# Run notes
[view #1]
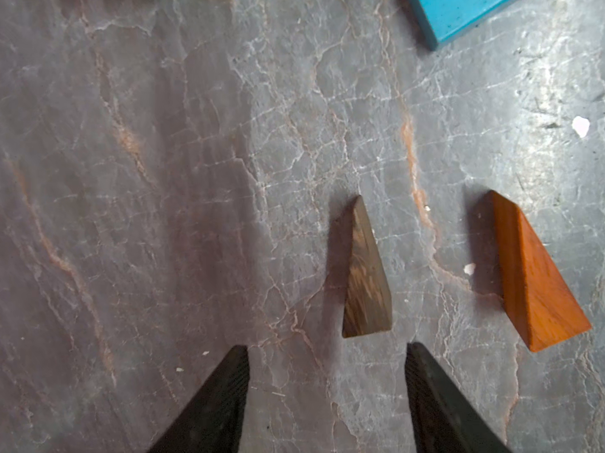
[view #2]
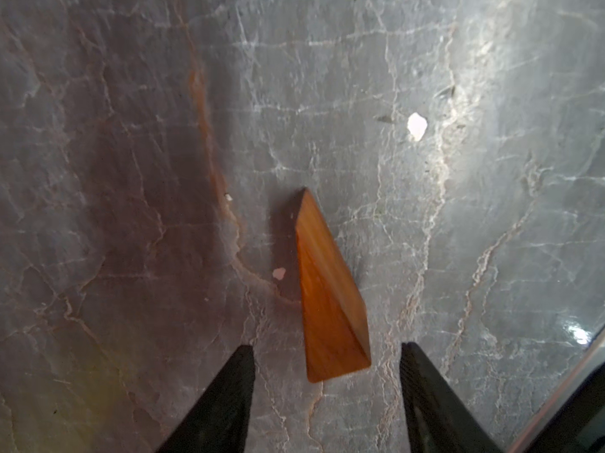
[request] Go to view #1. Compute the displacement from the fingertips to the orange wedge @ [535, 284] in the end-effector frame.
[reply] Estimate: 8.7 cm right, 0.4 cm up and 2.9 cm forward.
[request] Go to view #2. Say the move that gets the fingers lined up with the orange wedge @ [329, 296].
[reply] Correction is 0.0 cm right and 2.0 cm up.
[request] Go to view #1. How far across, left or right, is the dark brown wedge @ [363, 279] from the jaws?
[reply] Close to 1.7 cm right.
